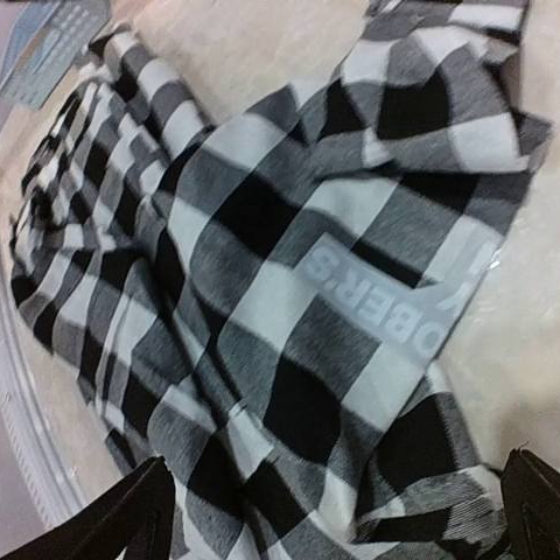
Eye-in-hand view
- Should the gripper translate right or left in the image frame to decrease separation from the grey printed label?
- Right.
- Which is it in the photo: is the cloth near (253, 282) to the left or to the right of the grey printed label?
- Left.
